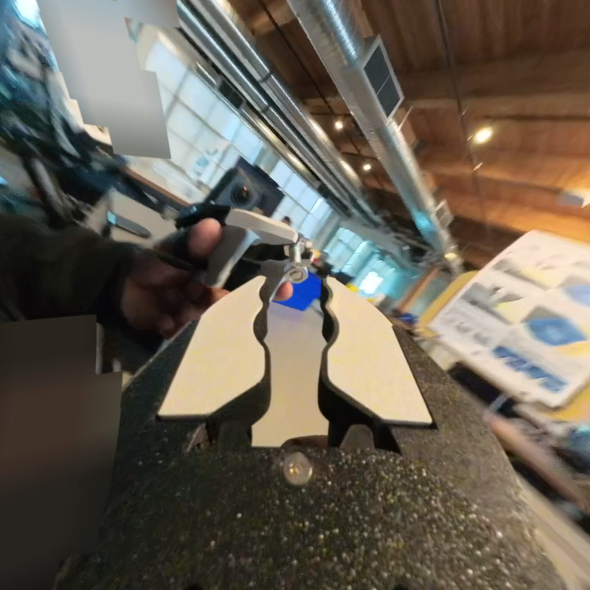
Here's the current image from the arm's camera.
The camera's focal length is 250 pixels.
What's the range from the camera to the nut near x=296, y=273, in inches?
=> It's roughly 6.6 inches from the lens.
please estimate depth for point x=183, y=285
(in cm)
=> Somewhere near 21.2 centimeters.
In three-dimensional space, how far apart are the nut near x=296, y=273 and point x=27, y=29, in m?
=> They're about 2.917 meters apart.
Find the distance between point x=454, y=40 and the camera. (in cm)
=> Around 244.8 centimeters.
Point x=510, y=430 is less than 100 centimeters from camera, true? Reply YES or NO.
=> NO
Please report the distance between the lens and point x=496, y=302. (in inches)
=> That's 24.5 inches.
